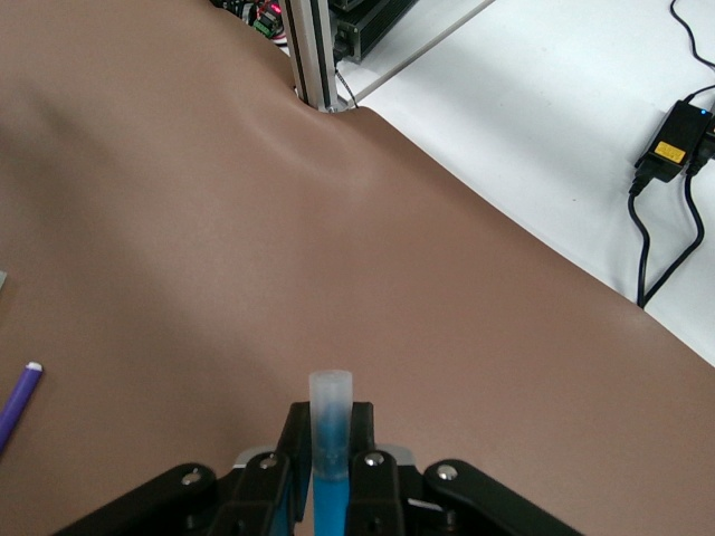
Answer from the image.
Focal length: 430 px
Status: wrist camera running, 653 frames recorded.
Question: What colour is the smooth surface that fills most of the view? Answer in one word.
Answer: Brown

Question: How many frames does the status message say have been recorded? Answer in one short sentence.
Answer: The status message says 653 frames have been recorded.

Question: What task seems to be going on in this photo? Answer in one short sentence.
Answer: A black gripper is holding a blue, pen-like object with a translucent cap.

Question: how far away is the blue marker seen at column 332, row 446 from the camera in this shot
I need it in centimetres. Tell me briefly.
Answer: Maybe 14.6 cm.

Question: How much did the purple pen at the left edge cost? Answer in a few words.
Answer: Can't tell from the photo.

